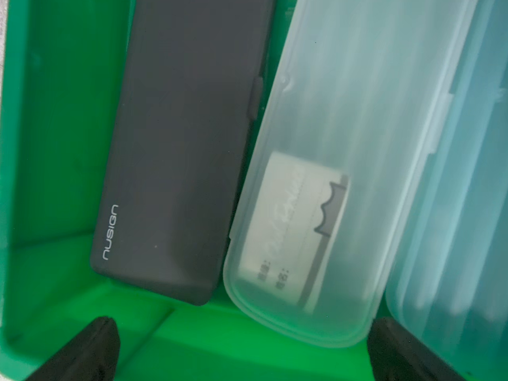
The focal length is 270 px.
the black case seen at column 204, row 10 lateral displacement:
19 mm to the left.
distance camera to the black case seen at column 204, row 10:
129 mm.
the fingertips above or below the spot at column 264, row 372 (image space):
Above.
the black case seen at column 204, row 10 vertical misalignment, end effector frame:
98 mm up.
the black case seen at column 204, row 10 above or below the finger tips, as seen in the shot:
Above.
